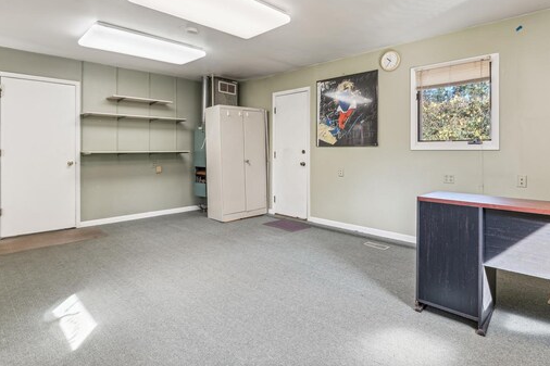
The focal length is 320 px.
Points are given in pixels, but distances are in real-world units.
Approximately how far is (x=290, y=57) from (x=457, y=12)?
7.28 feet

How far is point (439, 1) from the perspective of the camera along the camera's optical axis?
292 cm

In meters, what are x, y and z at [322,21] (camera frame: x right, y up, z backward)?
(0.51, 1.75, -3.37)

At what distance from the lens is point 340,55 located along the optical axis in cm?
461

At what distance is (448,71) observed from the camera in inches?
146

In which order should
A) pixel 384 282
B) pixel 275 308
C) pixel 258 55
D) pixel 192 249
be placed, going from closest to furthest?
pixel 275 308, pixel 384 282, pixel 192 249, pixel 258 55

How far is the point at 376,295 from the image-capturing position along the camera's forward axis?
2.65 m

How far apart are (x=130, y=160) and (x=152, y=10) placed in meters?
3.06

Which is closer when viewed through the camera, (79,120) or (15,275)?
(15,275)

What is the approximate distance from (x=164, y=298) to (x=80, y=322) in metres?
0.59

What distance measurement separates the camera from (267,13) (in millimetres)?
2942

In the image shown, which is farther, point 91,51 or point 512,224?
point 91,51

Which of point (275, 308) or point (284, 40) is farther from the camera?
point (284, 40)

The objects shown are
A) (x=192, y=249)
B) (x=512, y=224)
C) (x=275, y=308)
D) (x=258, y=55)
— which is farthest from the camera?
(x=258, y=55)

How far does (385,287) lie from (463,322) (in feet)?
2.17

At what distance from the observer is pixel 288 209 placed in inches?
223

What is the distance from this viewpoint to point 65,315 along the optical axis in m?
2.37

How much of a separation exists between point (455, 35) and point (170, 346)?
421cm

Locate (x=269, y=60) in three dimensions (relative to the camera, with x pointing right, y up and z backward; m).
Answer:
(-0.09, 1.90, -4.84)

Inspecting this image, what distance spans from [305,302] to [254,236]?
6.53 feet

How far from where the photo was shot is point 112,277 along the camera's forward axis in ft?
10.1

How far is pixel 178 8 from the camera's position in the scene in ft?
8.87

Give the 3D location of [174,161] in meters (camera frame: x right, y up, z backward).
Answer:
(-1.93, 0.43, -6.09)
